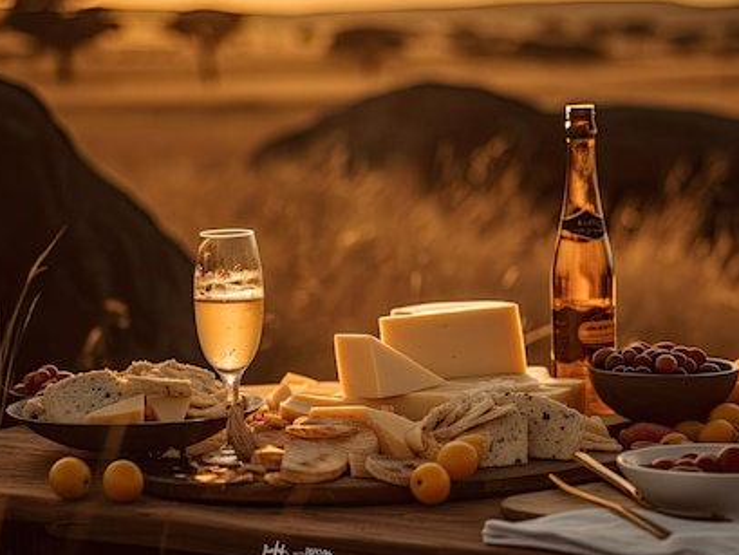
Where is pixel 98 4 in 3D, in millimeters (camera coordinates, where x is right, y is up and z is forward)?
(-1208, 1216, 7349)

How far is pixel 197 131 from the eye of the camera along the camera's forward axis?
329 inches

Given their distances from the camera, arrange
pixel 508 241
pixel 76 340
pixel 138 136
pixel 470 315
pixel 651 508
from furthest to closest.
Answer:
pixel 138 136 > pixel 508 241 > pixel 76 340 > pixel 470 315 > pixel 651 508

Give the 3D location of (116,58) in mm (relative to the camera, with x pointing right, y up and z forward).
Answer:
(-1253, 1083, 8162)

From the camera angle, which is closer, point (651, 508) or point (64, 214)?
point (651, 508)

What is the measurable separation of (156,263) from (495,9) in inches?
124

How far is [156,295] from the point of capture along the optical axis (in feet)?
19.7

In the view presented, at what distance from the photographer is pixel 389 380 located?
284cm

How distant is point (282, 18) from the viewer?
8096mm

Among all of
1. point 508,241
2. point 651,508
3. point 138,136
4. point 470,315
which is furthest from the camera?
point 138,136

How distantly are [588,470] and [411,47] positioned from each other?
5.95m

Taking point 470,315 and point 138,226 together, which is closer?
point 470,315

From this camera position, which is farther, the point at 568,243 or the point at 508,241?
the point at 508,241

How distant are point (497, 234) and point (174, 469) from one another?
15.1ft

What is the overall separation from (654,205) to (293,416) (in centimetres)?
491

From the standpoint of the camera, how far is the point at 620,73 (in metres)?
8.49

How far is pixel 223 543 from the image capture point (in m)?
2.30

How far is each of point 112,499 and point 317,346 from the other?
455 cm

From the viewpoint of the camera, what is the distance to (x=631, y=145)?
319 inches

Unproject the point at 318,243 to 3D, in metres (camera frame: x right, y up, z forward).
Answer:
(-0.23, 0.15, 7.35)

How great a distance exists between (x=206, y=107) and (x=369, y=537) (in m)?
6.37

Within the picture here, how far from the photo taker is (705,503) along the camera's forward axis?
2.15m

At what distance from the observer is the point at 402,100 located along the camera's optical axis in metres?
8.19
